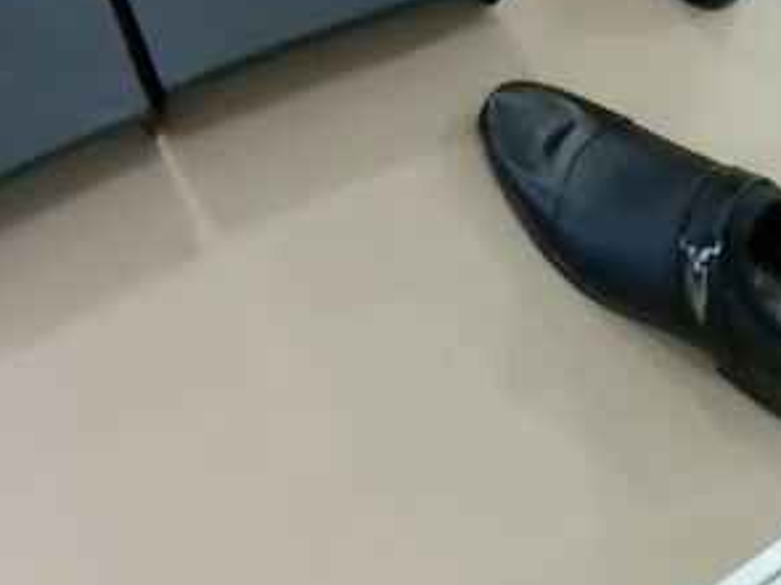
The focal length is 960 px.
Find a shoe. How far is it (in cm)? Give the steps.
Pixel: (668, 236)
Edges: (638, 318), (732, 168)
Apparent size = √((732 − 638)² + (318 − 168)²) = 177 px
True size ≈ 9.7 cm
Distance = focal length × true size / apparent size = 960 × 9.7 / 177 = 52.6 cm
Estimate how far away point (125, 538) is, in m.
0.463
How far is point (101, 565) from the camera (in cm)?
45.7
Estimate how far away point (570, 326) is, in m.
0.539
